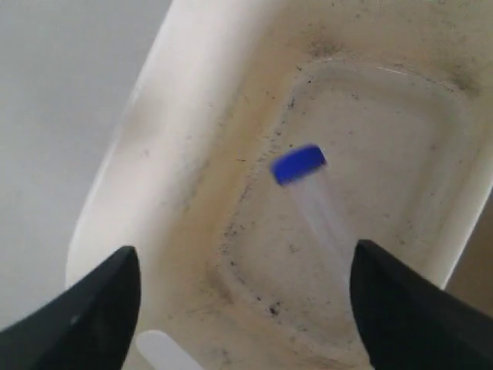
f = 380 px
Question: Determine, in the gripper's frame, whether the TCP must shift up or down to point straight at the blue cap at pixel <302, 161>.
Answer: You'd move down.

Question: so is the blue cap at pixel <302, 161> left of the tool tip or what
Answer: nope

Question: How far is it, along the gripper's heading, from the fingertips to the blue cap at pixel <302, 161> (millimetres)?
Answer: Still 194 mm.

